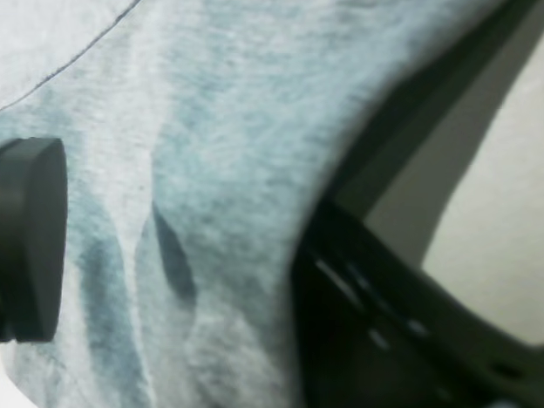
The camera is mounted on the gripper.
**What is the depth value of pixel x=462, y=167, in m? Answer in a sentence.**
Pixel x=462, y=167 sits 0.103m from the camera.

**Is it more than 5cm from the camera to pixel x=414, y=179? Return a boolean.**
True

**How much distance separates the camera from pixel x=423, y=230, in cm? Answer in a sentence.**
The camera is separated from pixel x=423, y=230 by 10.4cm.

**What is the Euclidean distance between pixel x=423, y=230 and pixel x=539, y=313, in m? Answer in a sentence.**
The distance separating pixel x=423, y=230 and pixel x=539, y=313 is roughly 0.023m.

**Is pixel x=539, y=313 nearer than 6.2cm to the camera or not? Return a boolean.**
False

